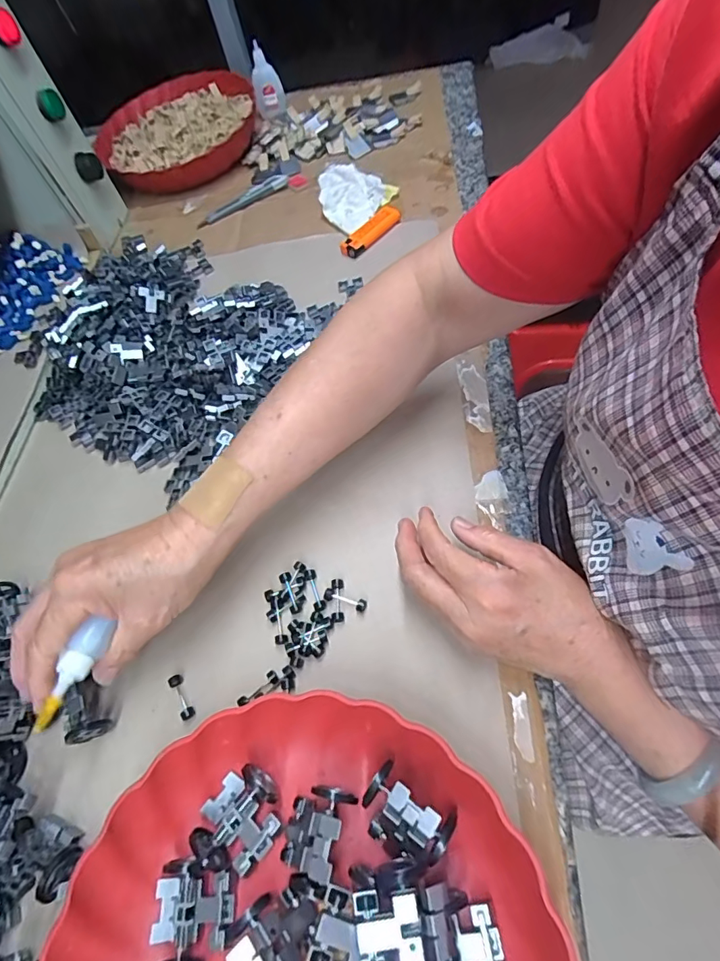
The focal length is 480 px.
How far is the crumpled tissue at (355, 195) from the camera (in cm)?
57.8
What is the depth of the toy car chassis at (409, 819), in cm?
25.7
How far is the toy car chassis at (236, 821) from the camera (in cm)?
27.8
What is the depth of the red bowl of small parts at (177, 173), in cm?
69.8
